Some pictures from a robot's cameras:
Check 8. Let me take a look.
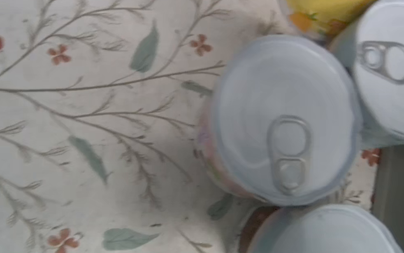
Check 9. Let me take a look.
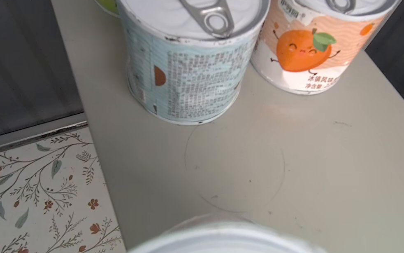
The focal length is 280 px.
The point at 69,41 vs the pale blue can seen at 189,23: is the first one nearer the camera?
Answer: No.
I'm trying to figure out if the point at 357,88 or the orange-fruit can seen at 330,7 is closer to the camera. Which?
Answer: The orange-fruit can seen at 330,7.
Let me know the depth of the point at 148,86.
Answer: 0.15 meters.
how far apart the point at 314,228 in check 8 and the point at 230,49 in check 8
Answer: 0.12 meters.
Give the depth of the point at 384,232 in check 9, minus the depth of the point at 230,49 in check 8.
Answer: -0.05 meters.
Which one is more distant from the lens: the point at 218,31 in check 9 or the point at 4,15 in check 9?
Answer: The point at 4,15 in check 9.
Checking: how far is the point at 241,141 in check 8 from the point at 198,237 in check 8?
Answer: 0.08 meters.
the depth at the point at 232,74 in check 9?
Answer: 0.14 meters.
